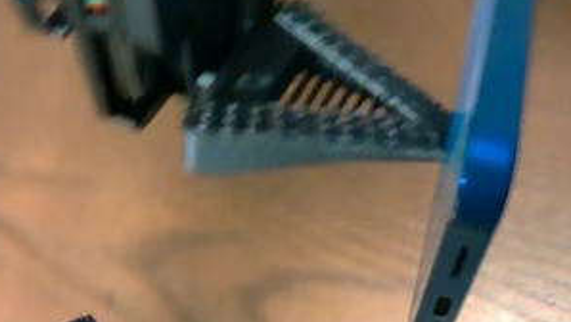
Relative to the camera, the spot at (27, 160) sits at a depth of 53.0 cm.
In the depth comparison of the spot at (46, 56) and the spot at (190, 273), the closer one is the spot at (190, 273).
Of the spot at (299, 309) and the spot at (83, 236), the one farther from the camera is the spot at (83, 236).
